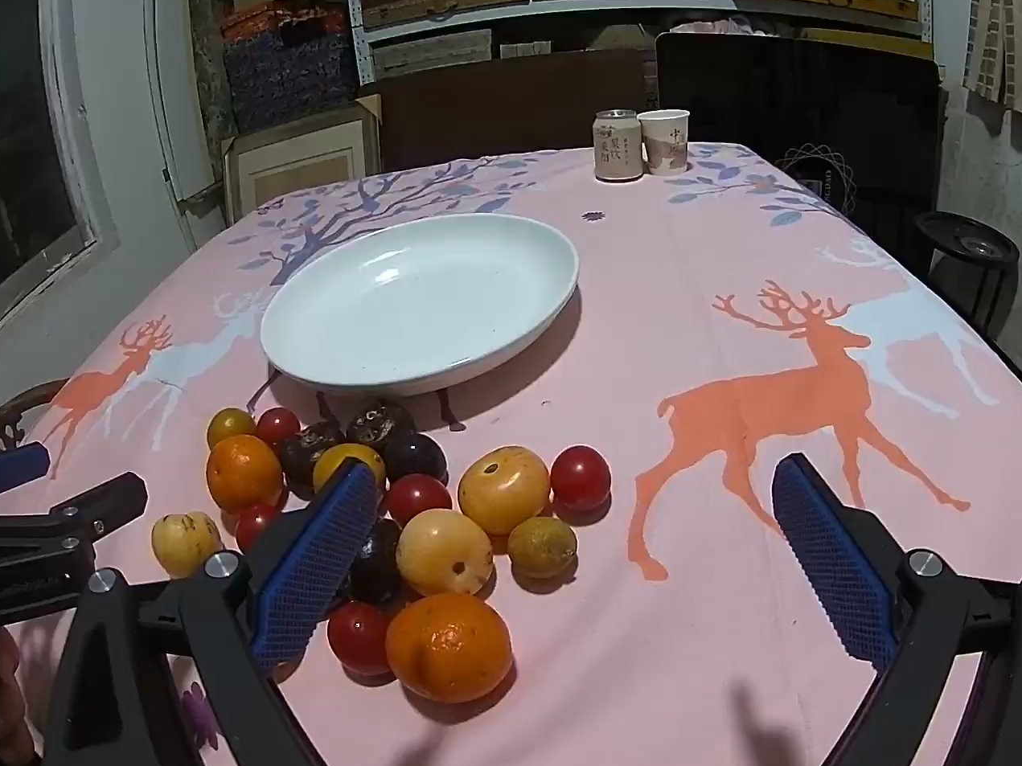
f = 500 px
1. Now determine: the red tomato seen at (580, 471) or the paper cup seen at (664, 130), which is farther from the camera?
The paper cup.
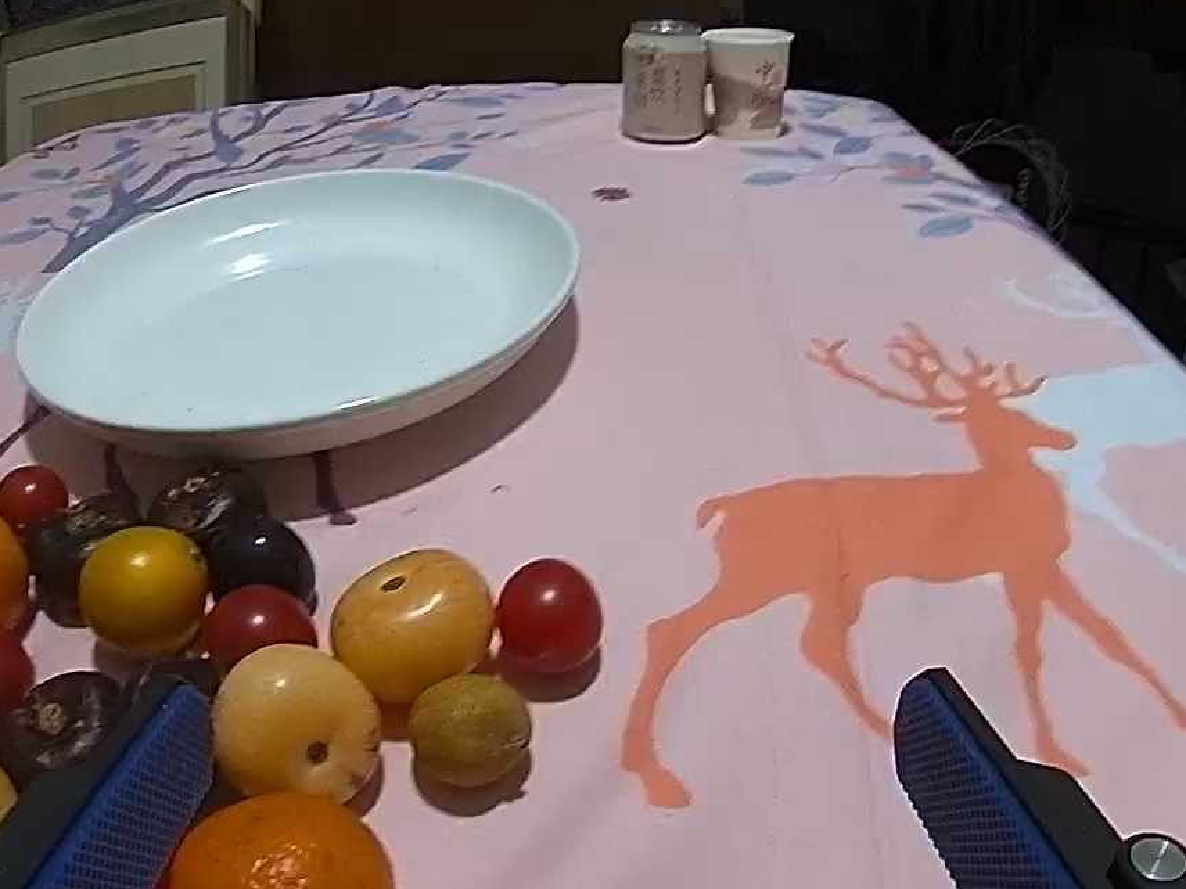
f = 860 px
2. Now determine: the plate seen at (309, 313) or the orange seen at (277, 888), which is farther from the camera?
The plate.
